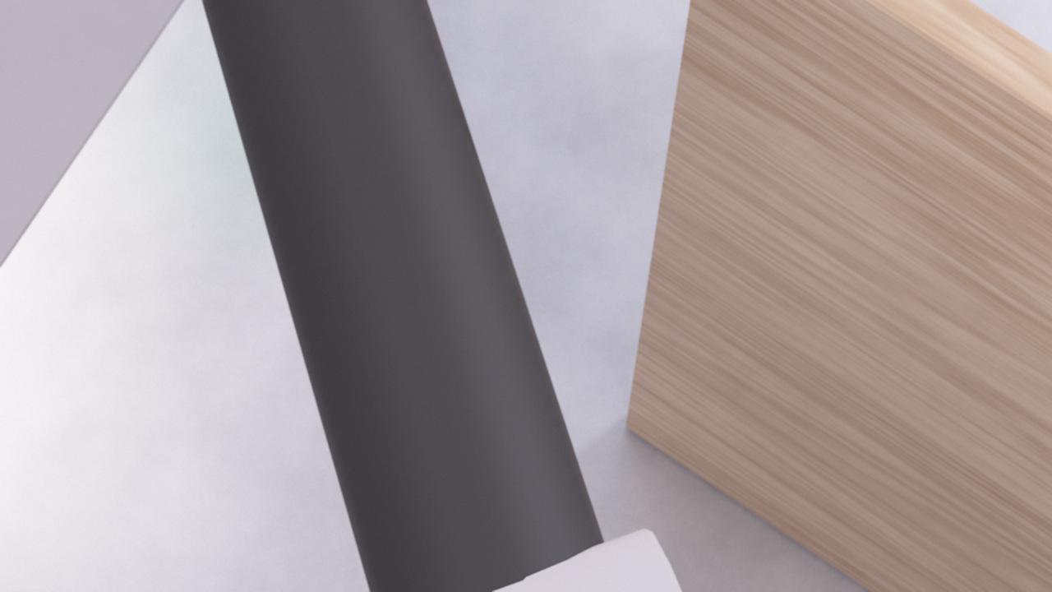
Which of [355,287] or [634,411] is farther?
[634,411]

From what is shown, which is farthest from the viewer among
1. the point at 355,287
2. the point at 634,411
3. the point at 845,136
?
the point at 634,411

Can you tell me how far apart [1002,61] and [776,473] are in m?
0.566

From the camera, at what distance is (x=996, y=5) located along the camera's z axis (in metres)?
1.628

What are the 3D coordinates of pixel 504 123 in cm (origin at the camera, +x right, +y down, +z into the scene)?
(-0.9, -7.1, 161.6)

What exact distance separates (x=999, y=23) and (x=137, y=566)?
71.8 centimetres

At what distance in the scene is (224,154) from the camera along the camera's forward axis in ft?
5.290

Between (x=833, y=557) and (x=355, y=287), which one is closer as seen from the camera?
(x=355, y=287)

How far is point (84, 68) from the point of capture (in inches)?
91.96

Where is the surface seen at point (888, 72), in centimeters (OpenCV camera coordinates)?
(9.0, -5.5, 97.0)

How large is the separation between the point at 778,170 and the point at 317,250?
223mm

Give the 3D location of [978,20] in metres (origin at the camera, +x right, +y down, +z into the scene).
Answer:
(0.108, -0.066, 0.931)

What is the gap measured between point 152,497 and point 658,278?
0.338 metres

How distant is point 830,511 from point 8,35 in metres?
0.988

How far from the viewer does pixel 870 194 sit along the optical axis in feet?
3.524

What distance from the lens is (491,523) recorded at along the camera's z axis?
872mm

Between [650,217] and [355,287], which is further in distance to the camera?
[650,217]

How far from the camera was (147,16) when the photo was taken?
7.687 feet

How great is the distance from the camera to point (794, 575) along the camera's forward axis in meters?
1.574

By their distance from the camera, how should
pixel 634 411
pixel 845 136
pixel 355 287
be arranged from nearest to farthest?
pixel 355 287, pixel 845 136, pixel 634 411

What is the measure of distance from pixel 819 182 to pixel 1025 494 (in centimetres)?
21.3

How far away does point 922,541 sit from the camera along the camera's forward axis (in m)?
1.426

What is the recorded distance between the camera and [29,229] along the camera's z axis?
1605mm
